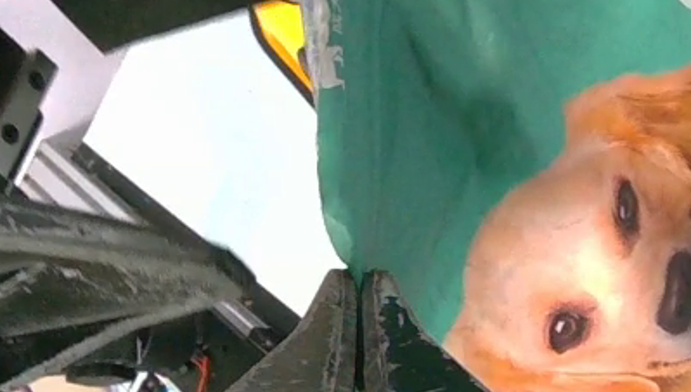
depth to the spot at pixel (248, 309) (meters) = 0.61
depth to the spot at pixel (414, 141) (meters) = 0.15
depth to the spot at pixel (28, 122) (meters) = 0.21
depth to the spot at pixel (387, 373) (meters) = 0.09
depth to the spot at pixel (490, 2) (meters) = 0.15
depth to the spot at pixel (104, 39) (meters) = 0.22
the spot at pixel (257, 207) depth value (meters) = 0.62
